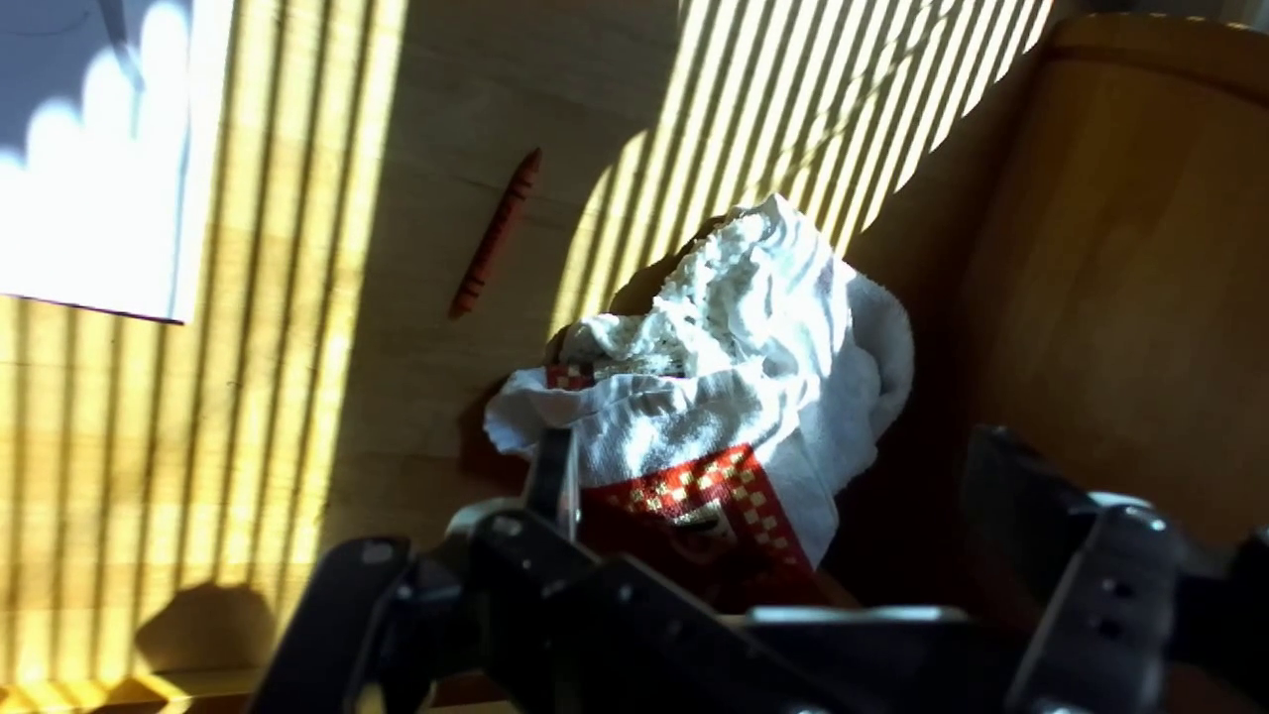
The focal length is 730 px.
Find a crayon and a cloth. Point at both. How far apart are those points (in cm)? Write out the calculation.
Crayon: pixel (495, 235), depth: about 34.9 cm
Cloth: pixel (713, 397), depth: about 36.2 cm
Difference across the image: about 13.2 cm
Depth difference = 36.2 - 34.9 = 1.3 cm
Distance = sqrt(difference across the image^2 + depth difference^2) = sqrt(13.2^2 + 1.3^2) = 13.3 cm
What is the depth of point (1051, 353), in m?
0.432
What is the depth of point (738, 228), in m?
0.365
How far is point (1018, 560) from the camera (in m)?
0.139
